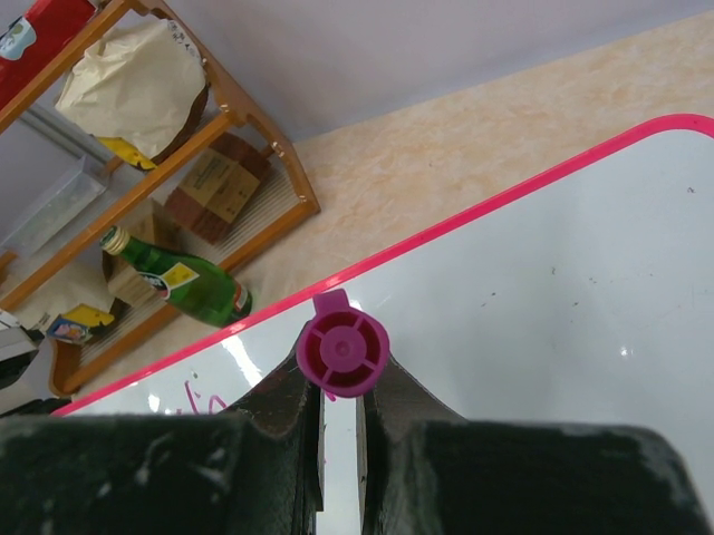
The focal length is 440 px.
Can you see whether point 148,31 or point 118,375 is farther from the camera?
Point 118,375 is more distant.

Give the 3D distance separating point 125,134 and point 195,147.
My estimate is 7.4 centimetres.

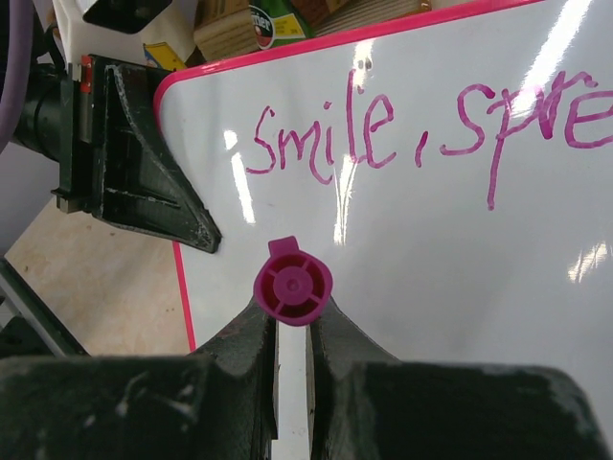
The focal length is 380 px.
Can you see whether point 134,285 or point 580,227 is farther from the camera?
Point 134,285 is more distant.

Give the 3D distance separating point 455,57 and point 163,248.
My estimate is 39.8 centimetres.

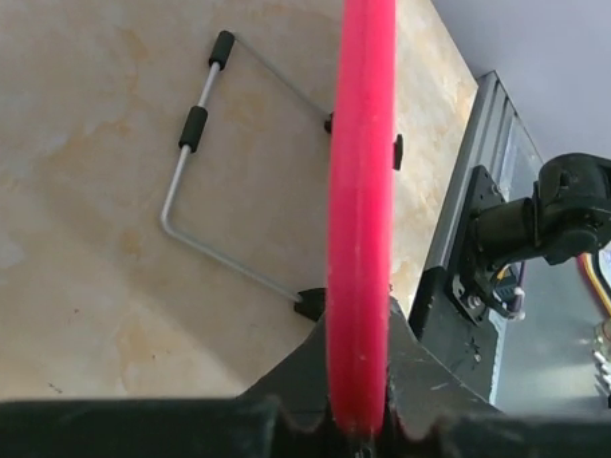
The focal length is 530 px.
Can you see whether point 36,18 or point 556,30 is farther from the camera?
Point 556,30 is more distant.

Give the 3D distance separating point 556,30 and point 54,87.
My estimate is 64.6 centimetres.

